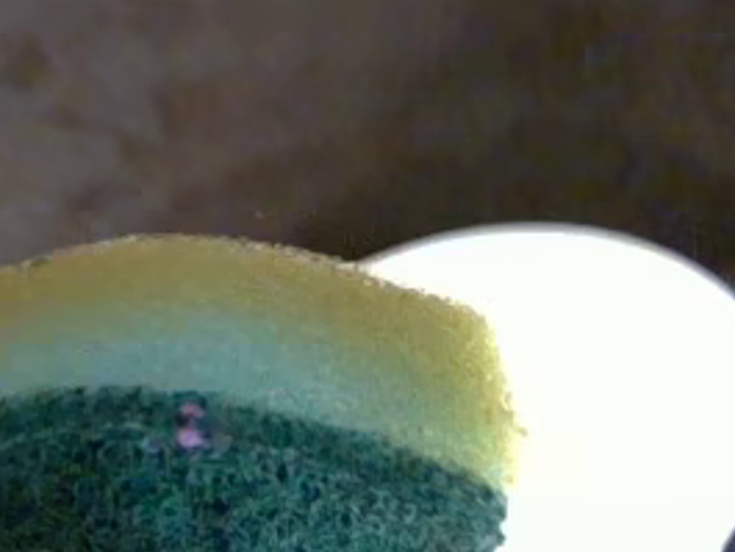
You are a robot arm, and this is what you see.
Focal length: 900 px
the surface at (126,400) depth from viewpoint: 5.9 cm
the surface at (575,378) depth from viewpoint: 22.9 cm
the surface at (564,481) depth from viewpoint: 23.8 cm
